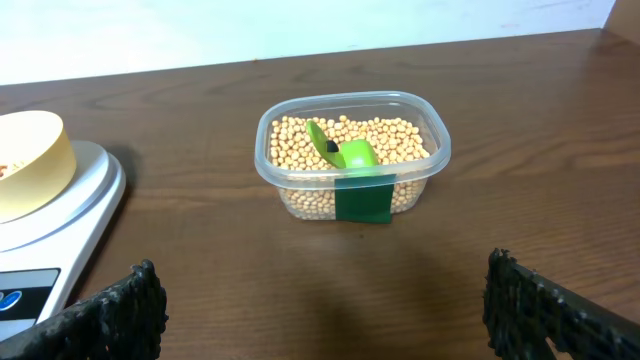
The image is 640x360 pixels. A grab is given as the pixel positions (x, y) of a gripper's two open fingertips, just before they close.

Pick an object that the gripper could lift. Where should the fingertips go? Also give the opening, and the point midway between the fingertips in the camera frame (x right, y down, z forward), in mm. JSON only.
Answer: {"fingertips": [[256, 174], [335, 161]], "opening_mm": 72, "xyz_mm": [-18, -9, 288]}

